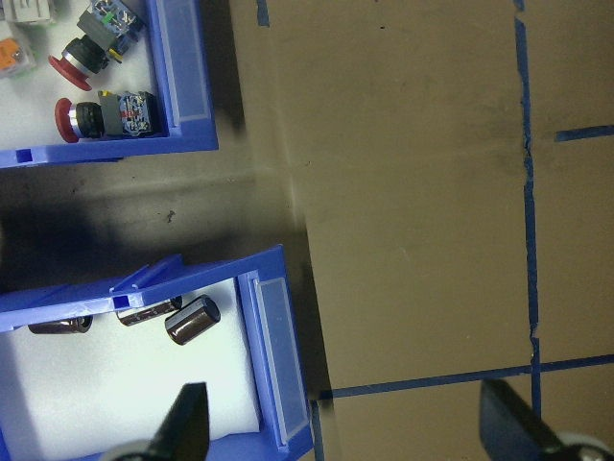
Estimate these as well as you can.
(1) i need the depth for the surface at (315, 307)
(in centimetres)
Solution: 45.2 centimetres
(2) How much is the distance from the surface at (276, 119) to the surface at (134, 365) in centimetres?
Solution: 28.0 centimetres
(3) What's the z-distance of the surface at (134, 365) from the camera in centimetres?
Solution: 44.2 centimetres
(4) Could you tell me how far apart the surface at (490, 226) and the surface at (530, 377) really are in centimetres?
Solution: 17.1 centimetres
(5) How far do you reckon the surface at (463, 109) is from the surface at (484, 425) in centimetres?
Solution: 34.3 centimetres
(6) Depth to the surface at (530, 377), please. (in centimetres)
Solution: 46.8 centimetres
(7) Along the viewing direction, how far away is the surface at (484, 425) in centimetres?
Solution: 14.2 centimetres
(8) For this image, determine the depth of the surface at (276, 119). (in centimetres)
Solution: 42.1 centimetres
